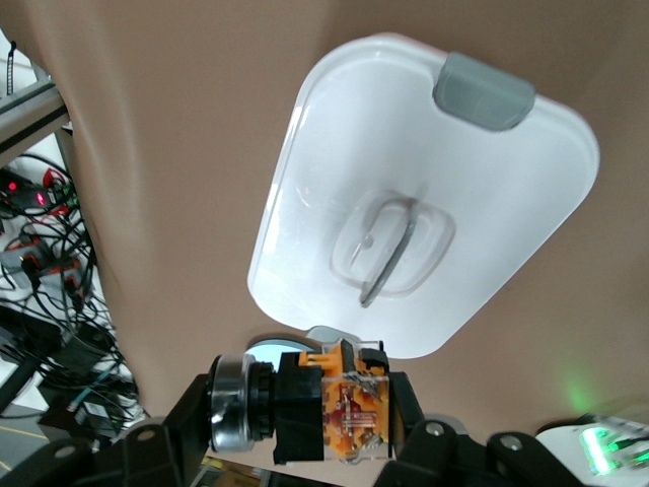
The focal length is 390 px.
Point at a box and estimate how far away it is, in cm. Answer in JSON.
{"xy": [425, 193], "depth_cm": 32.1}
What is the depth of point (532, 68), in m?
0.386
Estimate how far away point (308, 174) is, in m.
0.324
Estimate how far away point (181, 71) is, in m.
0.440
